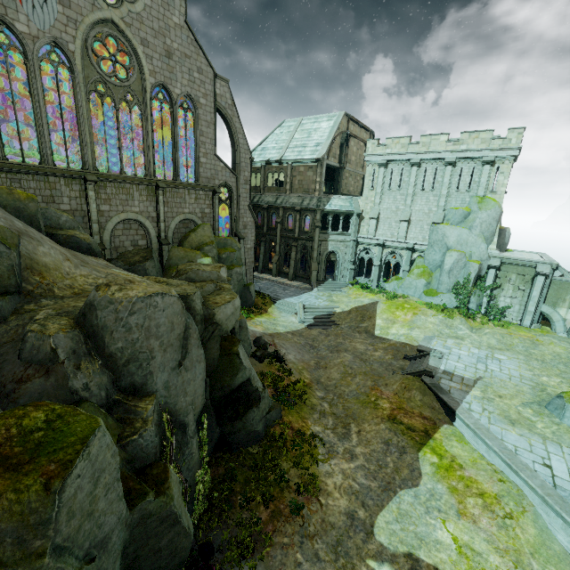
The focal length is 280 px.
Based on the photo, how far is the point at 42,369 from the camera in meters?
6.77

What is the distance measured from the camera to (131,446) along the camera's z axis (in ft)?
22.7

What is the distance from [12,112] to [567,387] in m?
67.8

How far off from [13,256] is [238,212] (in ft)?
71.5

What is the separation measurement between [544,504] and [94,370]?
15833 mm

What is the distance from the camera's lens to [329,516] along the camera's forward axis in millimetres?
10500

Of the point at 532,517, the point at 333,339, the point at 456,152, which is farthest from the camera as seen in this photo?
the point at 456,152

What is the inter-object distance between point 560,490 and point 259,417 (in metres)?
11.7

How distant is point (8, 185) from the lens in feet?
51.8

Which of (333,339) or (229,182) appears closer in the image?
(333,339)

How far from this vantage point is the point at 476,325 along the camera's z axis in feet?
85.9

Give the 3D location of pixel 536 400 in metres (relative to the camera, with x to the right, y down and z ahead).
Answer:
(13.98, 6.41, 15.84)

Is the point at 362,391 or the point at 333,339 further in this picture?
the point at 333,339

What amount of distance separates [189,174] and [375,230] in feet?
68.3

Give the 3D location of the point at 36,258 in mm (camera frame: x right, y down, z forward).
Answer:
(-9697, -1023, 11102)

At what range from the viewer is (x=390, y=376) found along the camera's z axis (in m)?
18.7

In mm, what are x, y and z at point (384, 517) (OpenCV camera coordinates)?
(3664, 8593, 10516)

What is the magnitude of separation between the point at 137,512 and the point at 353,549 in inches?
300

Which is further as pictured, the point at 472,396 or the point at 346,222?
the point at 346,222

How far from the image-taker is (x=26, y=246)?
36.0ft

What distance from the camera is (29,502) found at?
405 cm

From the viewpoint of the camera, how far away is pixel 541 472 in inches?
445

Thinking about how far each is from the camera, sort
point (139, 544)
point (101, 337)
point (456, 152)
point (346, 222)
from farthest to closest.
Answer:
1. point (346, 222)
2. point (456, 152)
3. point (101, 337)
4. point (139, 544)
